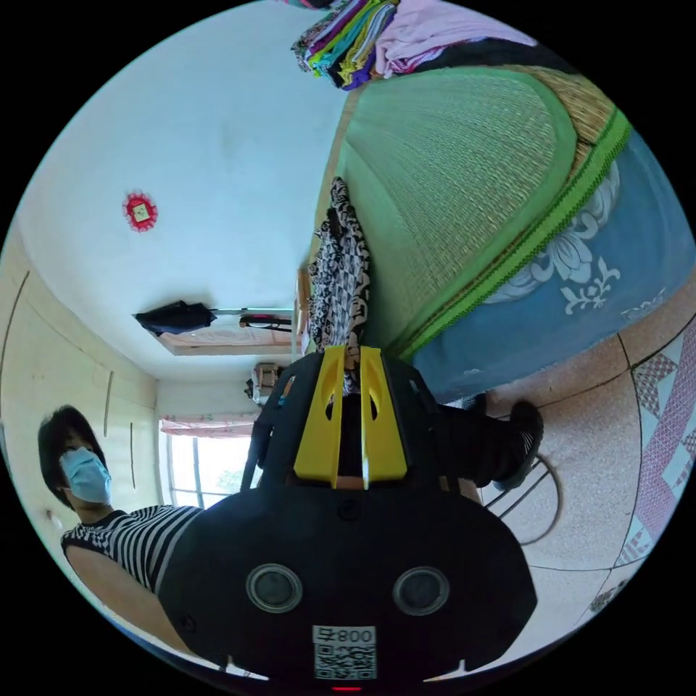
1. What's nearer the camera in this picture, point (191, 325) or point (225, 454)?
point (191, 325)
2. what is distance of point (303, 249) to the camera
I need it in cm. Number only.
147.3
3. Depth to point (332, 220), please. I need it in cm. Number only.
57.2
